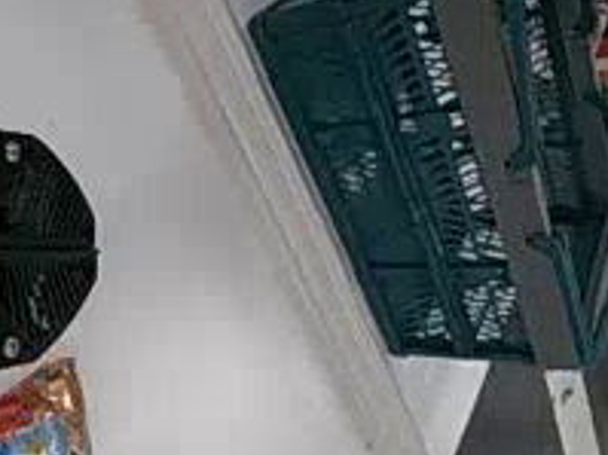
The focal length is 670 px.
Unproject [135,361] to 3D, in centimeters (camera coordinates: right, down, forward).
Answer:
(-8.7, 7.0, 34.2)

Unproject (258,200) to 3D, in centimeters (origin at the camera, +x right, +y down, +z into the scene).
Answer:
(-2.9, -1.7, 41.7)

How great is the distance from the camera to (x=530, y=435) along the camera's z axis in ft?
10.470

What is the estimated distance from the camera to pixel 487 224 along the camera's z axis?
0.434 meters

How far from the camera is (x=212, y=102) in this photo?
38.6 cm

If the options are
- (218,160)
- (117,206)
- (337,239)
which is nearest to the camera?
(117,206)

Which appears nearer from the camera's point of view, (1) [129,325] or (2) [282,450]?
(1) [129,325]

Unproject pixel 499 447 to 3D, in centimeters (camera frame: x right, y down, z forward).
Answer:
(84.6, 95.5, 285.0)

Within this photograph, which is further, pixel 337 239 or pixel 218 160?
pixel 337 239

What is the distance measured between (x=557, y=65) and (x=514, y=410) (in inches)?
108.92

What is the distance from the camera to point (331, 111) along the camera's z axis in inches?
17.43

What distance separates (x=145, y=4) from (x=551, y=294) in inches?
12.07

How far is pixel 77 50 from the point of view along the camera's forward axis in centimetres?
32.2

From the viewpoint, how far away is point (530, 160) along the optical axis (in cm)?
38.5

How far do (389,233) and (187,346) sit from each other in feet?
0.583

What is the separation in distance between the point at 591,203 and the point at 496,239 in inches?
7.85

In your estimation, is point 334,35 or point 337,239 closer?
point 334,35

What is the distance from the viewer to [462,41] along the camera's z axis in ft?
1.182

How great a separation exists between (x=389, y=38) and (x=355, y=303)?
17.0 cm

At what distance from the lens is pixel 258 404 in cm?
41.8

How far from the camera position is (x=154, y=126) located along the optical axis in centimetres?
36.0

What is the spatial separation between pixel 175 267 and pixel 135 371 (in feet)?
0.199

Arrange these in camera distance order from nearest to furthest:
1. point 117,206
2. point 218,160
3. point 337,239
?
point 117,206, point 218,160, point 337,239
